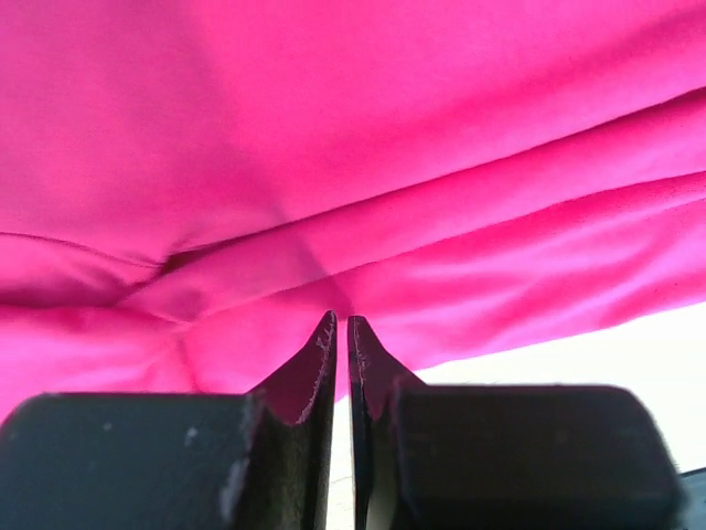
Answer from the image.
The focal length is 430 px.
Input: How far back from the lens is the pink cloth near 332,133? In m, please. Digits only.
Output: 0.116
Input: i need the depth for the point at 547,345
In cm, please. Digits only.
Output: 20.1
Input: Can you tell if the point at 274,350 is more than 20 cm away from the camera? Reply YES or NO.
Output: NO
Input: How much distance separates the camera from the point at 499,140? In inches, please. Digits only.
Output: 4.7
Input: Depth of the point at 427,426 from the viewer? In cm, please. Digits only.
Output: 3.3
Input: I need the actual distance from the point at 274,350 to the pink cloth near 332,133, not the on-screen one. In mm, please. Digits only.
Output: 85
